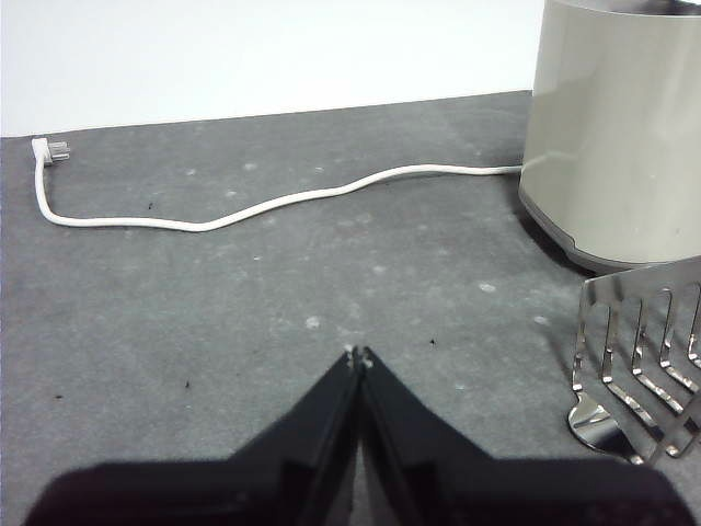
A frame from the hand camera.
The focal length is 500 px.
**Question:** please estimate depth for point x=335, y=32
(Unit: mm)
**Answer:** 675 millimetres

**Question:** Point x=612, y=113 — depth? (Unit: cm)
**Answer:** 29.1 centimetres

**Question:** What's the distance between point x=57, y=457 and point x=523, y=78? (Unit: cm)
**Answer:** 75.7 centimetres

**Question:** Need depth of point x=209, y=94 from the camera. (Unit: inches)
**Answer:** 27.1 inches

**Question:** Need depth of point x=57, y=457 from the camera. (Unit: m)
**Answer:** 0.251 metres

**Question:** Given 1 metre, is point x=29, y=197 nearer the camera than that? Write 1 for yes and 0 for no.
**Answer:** 1

